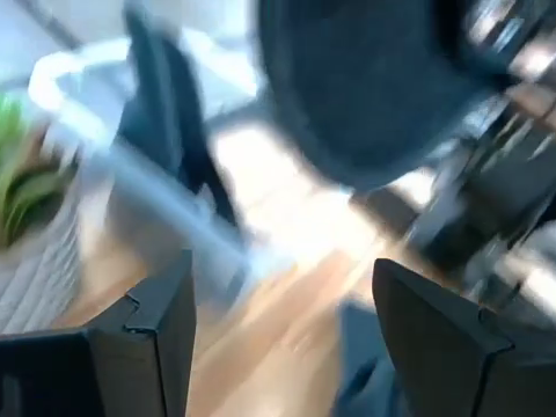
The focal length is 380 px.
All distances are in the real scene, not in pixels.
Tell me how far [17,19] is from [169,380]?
7.846 feet

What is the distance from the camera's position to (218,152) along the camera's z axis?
0.542 meters

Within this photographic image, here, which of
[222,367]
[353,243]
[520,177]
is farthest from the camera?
[353,243]

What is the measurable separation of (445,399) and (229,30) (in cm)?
271.9

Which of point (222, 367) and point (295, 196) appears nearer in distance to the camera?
point (222, 367)

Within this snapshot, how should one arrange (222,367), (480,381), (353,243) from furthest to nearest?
(353,243) > (222,367) > (480,381)

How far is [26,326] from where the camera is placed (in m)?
0.282

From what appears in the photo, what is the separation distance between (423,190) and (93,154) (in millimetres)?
529

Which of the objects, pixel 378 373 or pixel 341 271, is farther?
pixel 341 271

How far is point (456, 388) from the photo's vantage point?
6.6cm

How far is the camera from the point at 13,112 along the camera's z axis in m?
0.237

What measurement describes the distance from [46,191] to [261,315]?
25.2 cm

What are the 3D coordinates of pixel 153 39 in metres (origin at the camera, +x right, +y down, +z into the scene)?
(-0.094, -0.127, 0.282)

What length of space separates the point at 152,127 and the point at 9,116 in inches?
3.77

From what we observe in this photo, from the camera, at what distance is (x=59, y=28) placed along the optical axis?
192.2 cm

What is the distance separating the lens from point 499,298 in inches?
20.08

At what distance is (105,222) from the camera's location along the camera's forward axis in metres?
0.402

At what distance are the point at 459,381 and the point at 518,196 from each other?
442 mm

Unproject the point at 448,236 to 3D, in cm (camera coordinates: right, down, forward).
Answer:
(23.1, 3.8, 50.5)

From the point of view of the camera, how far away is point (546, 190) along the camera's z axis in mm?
422

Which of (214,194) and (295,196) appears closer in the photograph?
(214,194)

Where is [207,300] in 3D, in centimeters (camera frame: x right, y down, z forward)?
(-6.9, 9.0, 36.7)

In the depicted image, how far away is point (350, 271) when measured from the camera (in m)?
0.492
